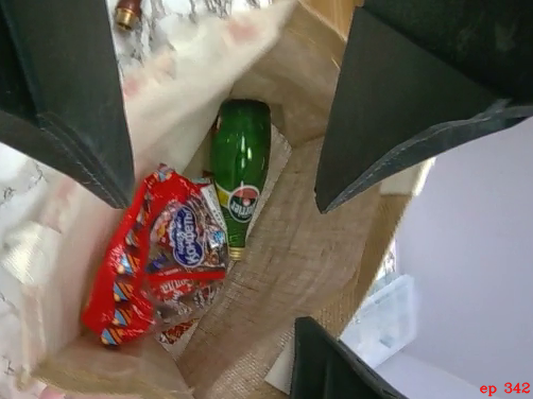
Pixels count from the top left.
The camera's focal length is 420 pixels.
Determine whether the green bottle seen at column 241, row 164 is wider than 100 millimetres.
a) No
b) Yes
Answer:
a) No
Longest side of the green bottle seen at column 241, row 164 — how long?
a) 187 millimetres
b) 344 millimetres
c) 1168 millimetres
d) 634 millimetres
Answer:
a) 187 millimetres
